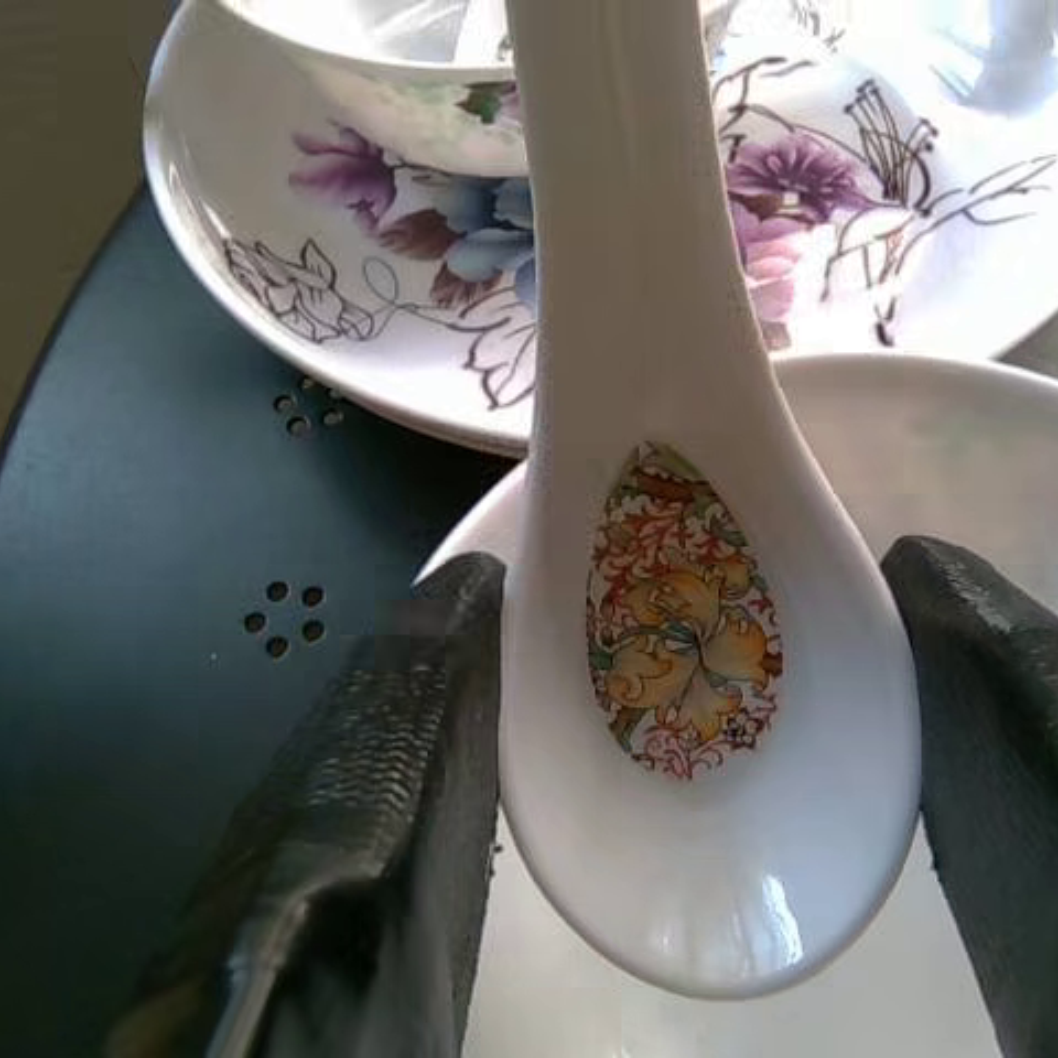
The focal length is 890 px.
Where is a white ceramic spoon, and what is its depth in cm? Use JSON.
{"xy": [677, 554], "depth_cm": 10.2}
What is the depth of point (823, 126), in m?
0.217
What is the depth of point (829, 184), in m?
0.210
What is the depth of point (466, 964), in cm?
7.8
